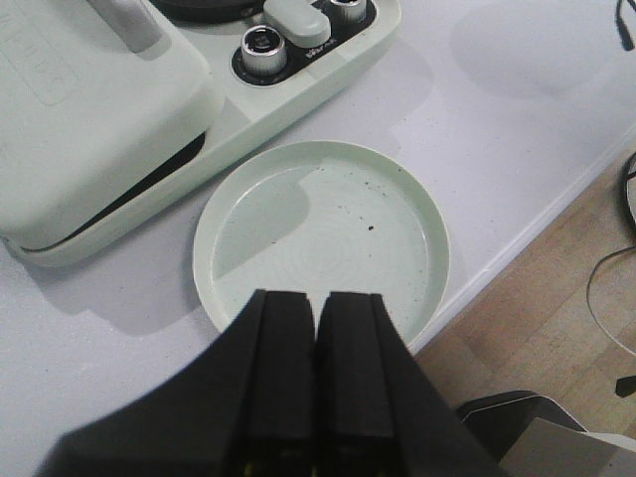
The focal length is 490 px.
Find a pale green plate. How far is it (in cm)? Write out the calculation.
Location: (319, 218)
Edge pixels: (197, 230), (448, 248)
Apparent size = √((448 − 197)² + (248 − 230)²) = 252 px
Actual size ≈ 18.5 cm
Distance = focal length × actual size ÷ apparent size = 490 × 18.5 ÷ 252 = 36.0 cm
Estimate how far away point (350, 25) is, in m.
0.40
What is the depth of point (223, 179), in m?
0.40
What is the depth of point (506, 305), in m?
1.14
